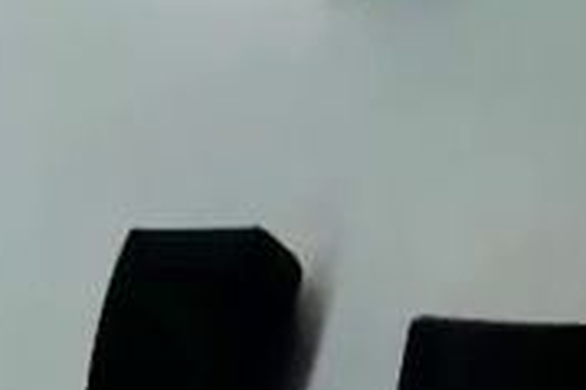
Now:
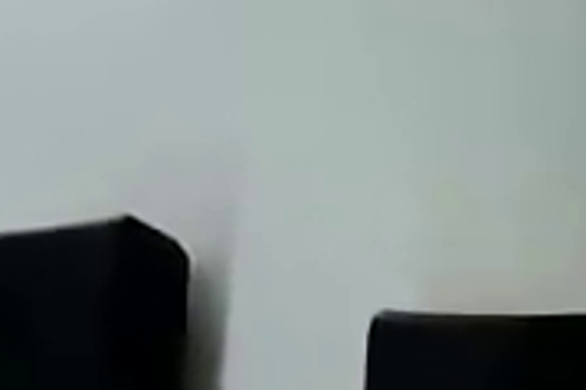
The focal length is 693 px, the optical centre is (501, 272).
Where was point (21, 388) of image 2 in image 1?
[153, 338]
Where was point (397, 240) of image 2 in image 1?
[470, 269]
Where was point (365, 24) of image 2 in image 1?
[464, 99]
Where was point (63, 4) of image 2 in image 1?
[217, 59]
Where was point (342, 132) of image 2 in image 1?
[437, 182]
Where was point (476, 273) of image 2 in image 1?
[529, 299]
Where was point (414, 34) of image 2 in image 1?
[503, 110]
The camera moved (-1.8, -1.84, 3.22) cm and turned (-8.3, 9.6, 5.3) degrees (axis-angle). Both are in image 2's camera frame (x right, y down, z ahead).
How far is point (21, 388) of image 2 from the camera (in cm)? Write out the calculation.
Same point in image 1: (153, 338)
Lens distortion: too large to triangulate
Depth ≈ 11.0 cm
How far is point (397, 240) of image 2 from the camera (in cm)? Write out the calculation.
Same point in image 1: (470, 269)
Lens distortion: small
Without the rotation = (470, 269) rotated by (8.3, -9.6, -5.3) degrees = (346, 175)
Disparity in y = 175 − 240 = -65 px
Pixels from centre = 175 − 272 = -97 px
Depth = (focal length × move down − pixels from centre × move ahead) ÷ disparity = (693 × (-1.84) − (-97) × 3.22) ÷ (-65) = (-1275.12 − (-312.34)) ÷ (-65) = -962.78 ÷ (-65) = 14.8 cm
